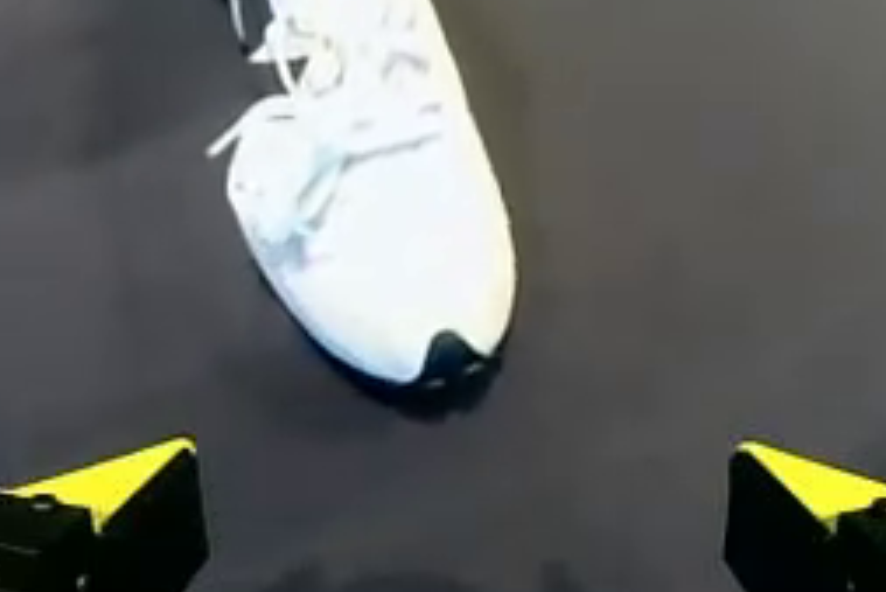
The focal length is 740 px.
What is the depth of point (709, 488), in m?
0.274
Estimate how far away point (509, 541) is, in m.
0.260
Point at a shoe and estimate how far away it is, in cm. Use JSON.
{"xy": [362, 187], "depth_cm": 25.6}
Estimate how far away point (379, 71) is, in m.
0.268
